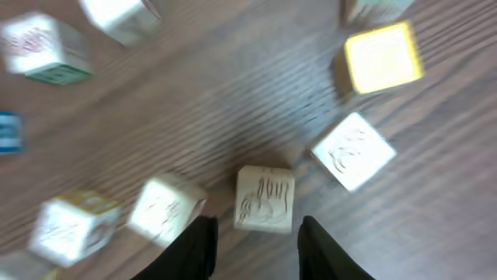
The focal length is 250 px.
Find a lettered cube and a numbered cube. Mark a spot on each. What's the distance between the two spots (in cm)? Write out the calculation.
Lettered cube: at (126, 19), depth ≈ 15.0 cm
Numbered cube: at (352, 151), depth ≈ 12.8 cm
Offset in the image plane ≈ 14.8 cm
Depth offset = 15.0 − 12.8 = 2.2 cm
Straight-line distance = √(offset in the image plane² + depth offset²) = √(14.8² + 2.2²) = 15.0 cm
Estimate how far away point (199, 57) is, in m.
0.170
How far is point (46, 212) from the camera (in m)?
0.151
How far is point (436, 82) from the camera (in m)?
0.151
